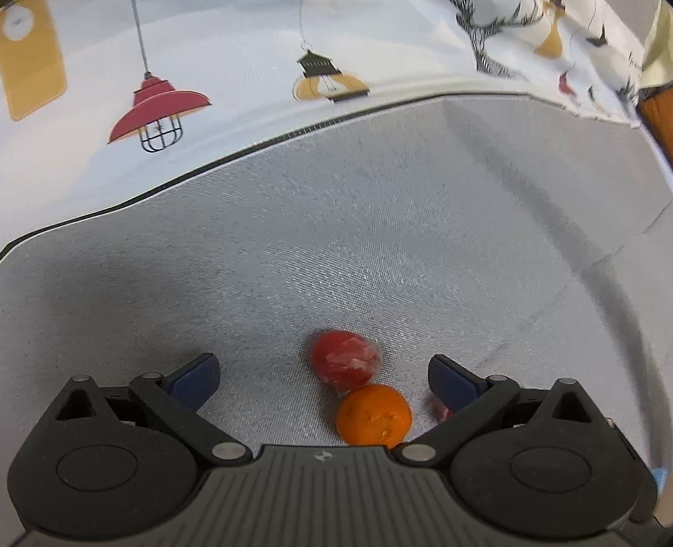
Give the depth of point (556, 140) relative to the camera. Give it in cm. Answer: 28.5 centimetres.
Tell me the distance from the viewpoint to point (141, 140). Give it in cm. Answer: 18.2 centimetres.
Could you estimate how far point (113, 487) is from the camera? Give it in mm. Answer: 39 millimetres.
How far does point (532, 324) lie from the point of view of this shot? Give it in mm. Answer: 202 millimetres.
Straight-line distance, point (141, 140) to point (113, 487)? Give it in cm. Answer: 21.7 centimetres.
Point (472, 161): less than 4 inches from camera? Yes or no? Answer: No.
